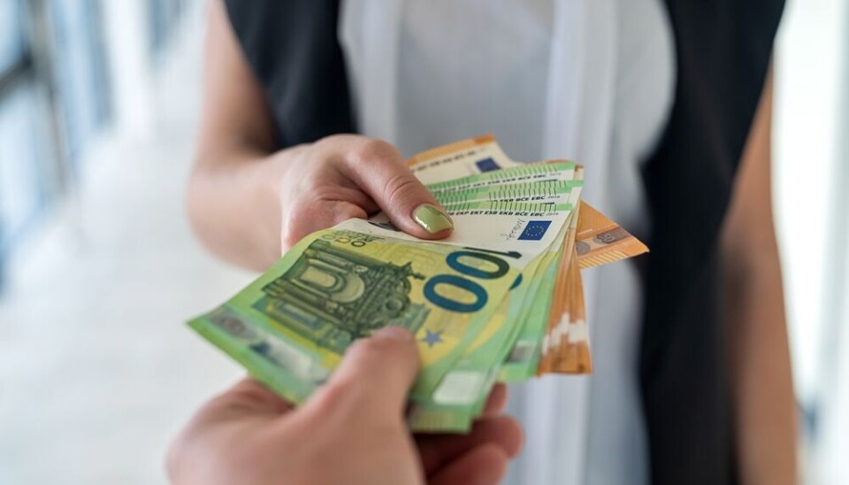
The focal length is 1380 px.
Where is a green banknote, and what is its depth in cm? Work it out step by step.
Location: (356, 305)
Edge pixels: (192, 327), (518, 273)
Span in the image = √((518 - 192)² + (327 - 273)²) = 330 px
Actual span ≈ 11.5 cm
Distance from the camera = focal length × actual span / span in the image = 1380 × 11.5 / 330 = 48.1 cm
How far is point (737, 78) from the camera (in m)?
0.687
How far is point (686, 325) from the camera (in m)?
0.683
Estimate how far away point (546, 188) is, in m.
0.557
